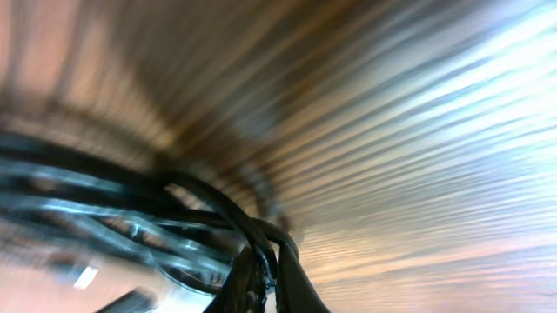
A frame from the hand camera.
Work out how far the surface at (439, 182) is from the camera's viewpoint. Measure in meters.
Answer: 0.068 m
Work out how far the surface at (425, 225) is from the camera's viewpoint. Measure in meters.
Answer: 0.086 m
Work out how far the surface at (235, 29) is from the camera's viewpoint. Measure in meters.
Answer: 0.047 m
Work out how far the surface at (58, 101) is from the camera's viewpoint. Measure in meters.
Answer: 0.070 m
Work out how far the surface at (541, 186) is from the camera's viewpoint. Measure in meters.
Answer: 0.063 m
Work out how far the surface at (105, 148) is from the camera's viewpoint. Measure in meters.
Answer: 0.084 m
